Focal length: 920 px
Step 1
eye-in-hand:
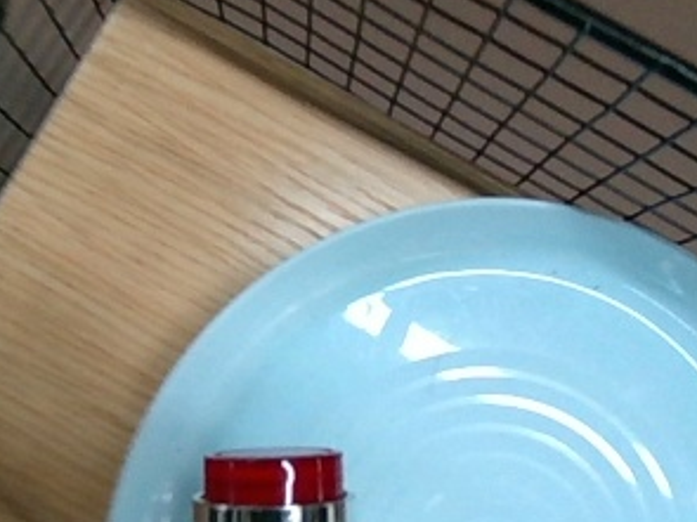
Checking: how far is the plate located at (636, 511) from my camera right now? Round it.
roughly 23 centimetres
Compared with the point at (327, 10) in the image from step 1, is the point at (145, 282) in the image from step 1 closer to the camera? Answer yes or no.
yes
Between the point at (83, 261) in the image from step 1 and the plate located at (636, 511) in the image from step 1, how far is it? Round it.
roughly 15 centimetres
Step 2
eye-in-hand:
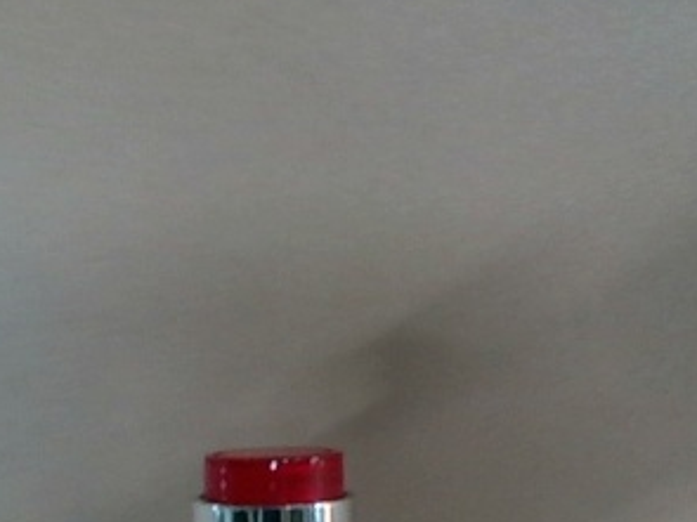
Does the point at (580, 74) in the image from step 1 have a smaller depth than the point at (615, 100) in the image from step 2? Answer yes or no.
no
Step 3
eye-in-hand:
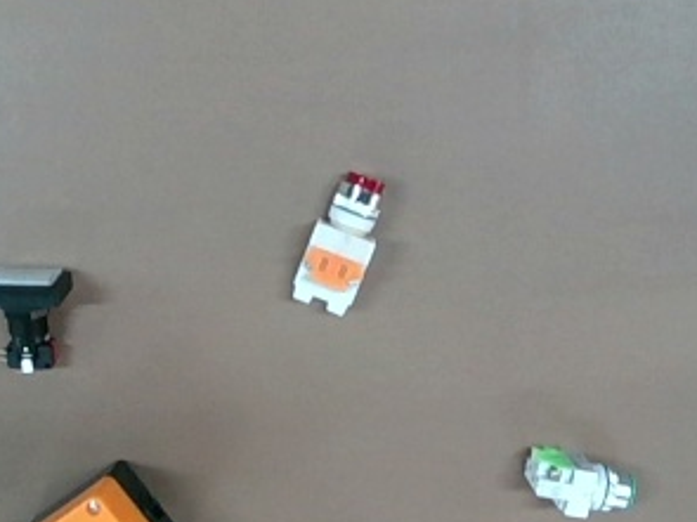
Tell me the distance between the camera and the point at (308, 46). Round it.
roughly 54 centimetres
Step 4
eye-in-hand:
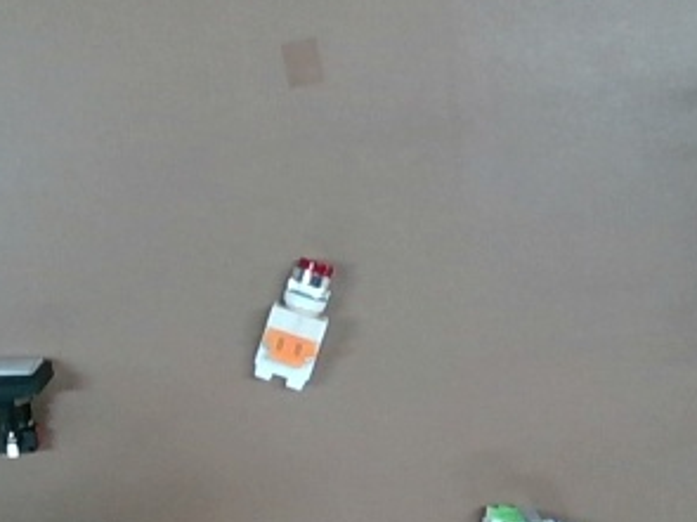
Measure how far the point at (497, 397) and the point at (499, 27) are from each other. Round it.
roughly 24 centimetres
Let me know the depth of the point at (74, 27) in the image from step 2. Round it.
roughly 17 centimetres
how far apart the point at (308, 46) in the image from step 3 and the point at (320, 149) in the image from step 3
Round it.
roughly 6 centimetres
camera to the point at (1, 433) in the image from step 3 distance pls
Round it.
roughly 57 centimetres
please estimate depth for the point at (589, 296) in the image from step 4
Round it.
roughly 61 centimetres
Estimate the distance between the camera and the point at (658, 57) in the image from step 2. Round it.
roughly 17 centimetres
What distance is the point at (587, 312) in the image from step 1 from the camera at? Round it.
roughly 23 centimetres
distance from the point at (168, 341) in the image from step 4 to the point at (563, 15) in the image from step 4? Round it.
roughly 33 centimetres
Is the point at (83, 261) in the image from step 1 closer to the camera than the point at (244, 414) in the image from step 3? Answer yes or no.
yes
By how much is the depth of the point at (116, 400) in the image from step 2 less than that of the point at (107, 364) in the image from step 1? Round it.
4 centimetres
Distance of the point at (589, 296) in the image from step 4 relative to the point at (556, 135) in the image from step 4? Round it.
roughly 11 centimetres
